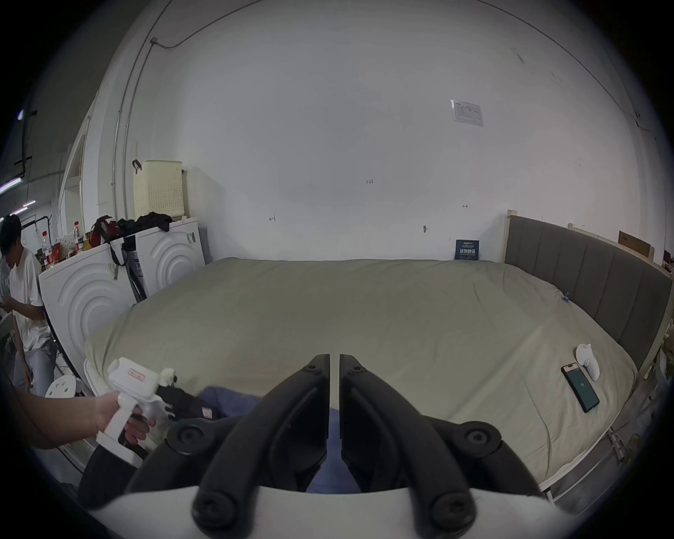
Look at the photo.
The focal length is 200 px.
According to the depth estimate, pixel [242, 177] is 46.8 inches from the camera.
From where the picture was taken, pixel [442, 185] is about 40.4 inches away.
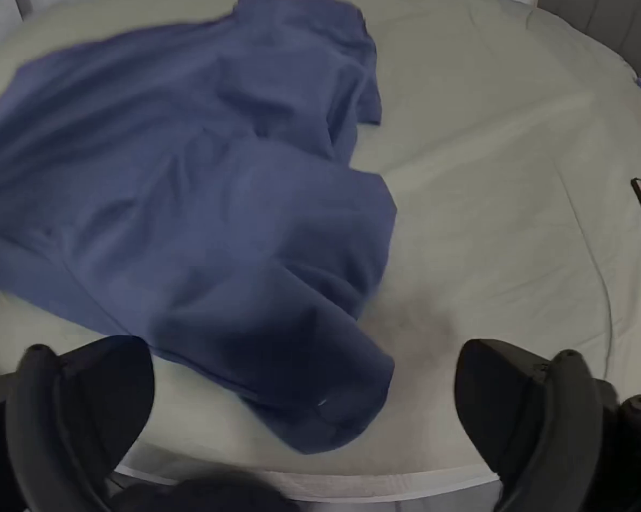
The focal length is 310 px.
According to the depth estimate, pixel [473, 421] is 3.7 inches from the camera.
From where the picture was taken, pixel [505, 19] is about 17.6 inches away.
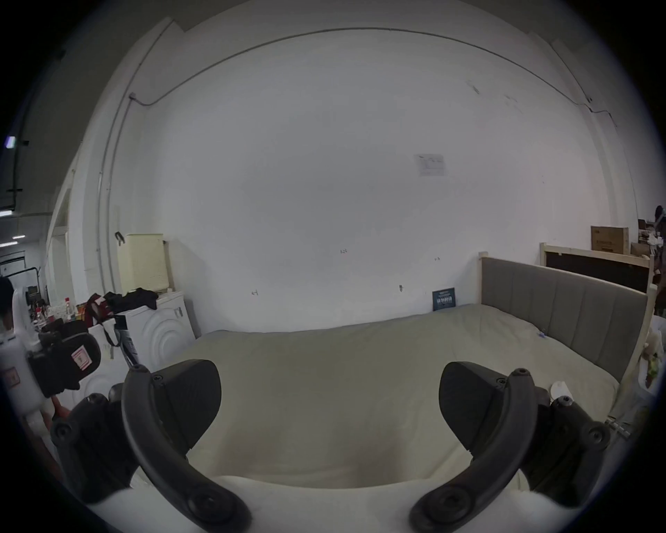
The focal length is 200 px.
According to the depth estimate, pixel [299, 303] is 49.8 inches from the camera.
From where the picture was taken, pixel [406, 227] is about 46.1 inches away.
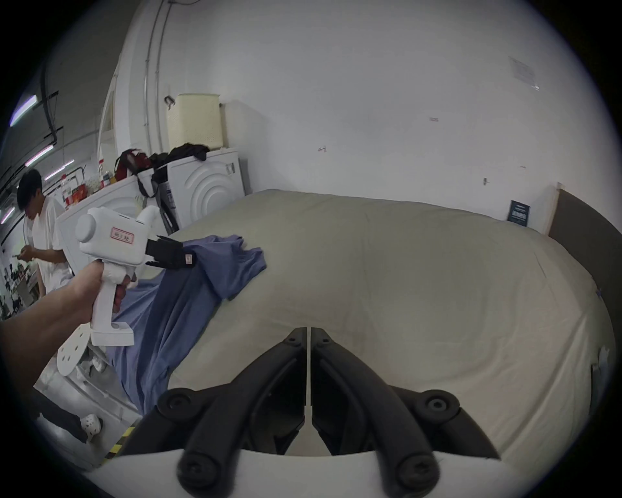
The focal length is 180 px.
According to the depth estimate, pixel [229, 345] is 10.4 inches from the camera.
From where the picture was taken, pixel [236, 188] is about 46.9 inches away.
